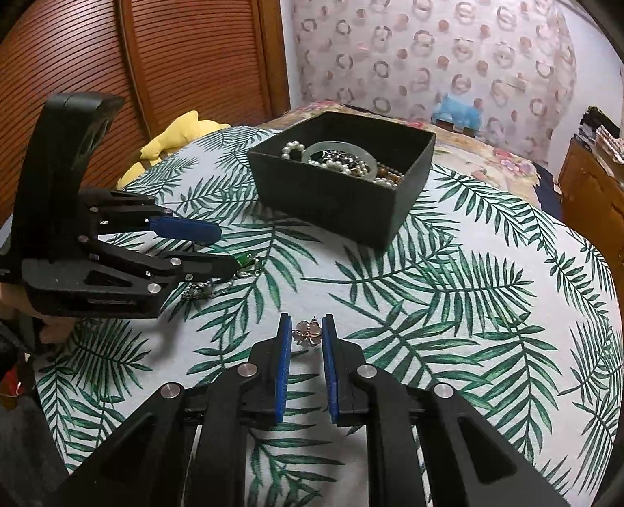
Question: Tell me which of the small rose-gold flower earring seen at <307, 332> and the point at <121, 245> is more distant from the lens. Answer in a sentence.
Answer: In terms of distance to the camera, between the small rose-gold flower earring seen at <307, 332> and the point at <121, 245> the larger belongs to the point at <121, 245>.

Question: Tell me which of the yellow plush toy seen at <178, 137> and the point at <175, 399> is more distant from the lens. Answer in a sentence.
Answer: In terms of distance to the camera, between the yellow plush toy seen at <178, 137> and the point at <175, 399> the larger belongs to the yellow plush toy seen at <178, 137>.

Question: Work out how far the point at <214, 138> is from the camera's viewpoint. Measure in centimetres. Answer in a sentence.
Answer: The point at <214, 138> is at a depth of 39.3 centimetres.

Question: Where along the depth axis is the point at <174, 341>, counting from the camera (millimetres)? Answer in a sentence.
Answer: The camera sees the point at <174, 341> at a depth of 143 millimetres.

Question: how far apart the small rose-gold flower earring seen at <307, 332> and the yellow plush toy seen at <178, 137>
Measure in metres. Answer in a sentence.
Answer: The distance from the small rose-gold flower earring seen at <307, 332> to the yellow plush toy seen at <178, 137> is 0.701 metres.

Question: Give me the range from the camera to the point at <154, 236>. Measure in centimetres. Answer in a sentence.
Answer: The distance from the camera to the point at <154, 236> is 21.9 centimetres.

